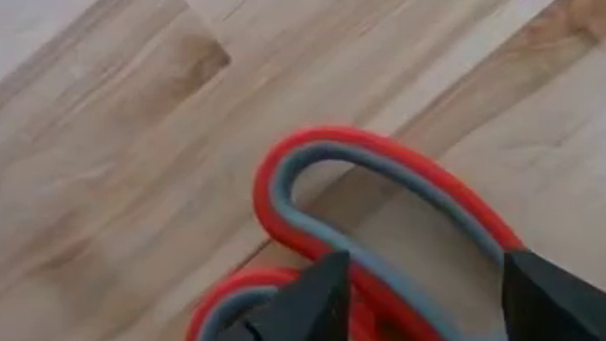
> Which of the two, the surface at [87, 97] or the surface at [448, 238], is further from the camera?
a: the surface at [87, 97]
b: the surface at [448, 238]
a
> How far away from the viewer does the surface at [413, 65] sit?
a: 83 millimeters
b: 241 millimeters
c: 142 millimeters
c
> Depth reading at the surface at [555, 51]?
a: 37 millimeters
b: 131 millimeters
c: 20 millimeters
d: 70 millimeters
b
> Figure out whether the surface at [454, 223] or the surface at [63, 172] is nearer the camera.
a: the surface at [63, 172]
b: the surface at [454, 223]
b
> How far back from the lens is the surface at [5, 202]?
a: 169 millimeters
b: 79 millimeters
a
